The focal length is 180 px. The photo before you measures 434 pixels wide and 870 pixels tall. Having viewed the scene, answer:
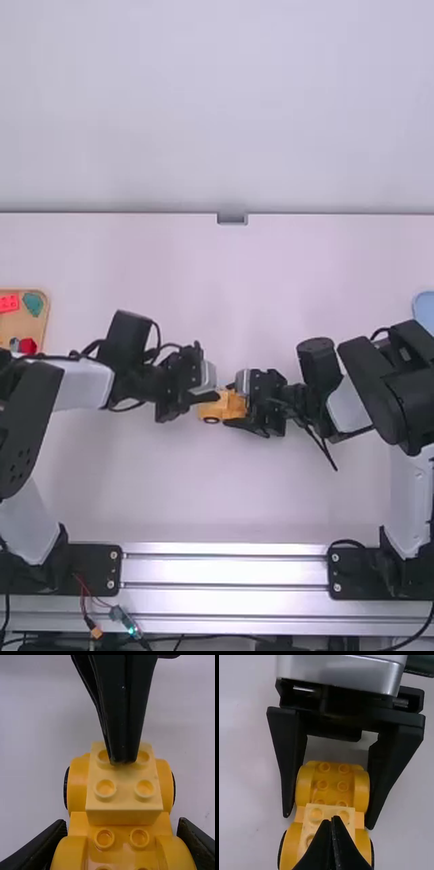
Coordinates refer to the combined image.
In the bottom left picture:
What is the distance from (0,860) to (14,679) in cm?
21.0

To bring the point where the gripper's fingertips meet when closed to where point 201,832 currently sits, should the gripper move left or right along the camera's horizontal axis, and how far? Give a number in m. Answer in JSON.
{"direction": "right", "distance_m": 0.032}

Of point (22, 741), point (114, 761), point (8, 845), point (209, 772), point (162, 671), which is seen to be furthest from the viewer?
point (162, 671)

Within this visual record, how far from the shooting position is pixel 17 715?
0.18m

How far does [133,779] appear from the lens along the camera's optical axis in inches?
3.02

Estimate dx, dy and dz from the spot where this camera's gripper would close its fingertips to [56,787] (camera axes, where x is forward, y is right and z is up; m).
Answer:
(0.031, -0.043, 0.019)

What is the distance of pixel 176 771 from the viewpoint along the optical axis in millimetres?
133

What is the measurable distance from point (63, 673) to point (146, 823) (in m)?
0.23

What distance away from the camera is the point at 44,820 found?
11.0 centimetres

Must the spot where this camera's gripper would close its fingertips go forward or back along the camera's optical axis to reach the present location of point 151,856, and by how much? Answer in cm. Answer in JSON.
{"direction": "back", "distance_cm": 1.9}

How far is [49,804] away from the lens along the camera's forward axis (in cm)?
11.7

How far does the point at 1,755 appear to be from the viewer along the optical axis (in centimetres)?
14.5

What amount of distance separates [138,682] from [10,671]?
9.63 inches

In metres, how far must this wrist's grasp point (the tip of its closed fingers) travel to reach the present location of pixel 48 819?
0.05

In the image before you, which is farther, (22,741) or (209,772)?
(22,741)

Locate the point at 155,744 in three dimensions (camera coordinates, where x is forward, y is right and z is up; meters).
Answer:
(0.152, 0.042, 0.016)

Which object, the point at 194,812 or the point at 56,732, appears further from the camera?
the point at 56,732

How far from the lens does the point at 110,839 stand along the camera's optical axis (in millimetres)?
80

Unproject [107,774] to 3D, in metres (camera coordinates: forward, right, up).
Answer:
(0.078, 0.000, -0.005)

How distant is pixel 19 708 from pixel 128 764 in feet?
0.52

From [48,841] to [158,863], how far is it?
0.05 m

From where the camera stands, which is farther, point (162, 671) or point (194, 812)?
point (162, 671)

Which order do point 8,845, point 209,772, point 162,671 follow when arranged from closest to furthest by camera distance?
point 8,845
point 209,772
point 162,671

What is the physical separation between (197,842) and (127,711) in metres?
0.06

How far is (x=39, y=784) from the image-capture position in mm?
127

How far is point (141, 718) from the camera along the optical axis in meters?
0.07

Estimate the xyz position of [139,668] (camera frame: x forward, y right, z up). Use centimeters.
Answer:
(6.1, 1.1, 3.3)
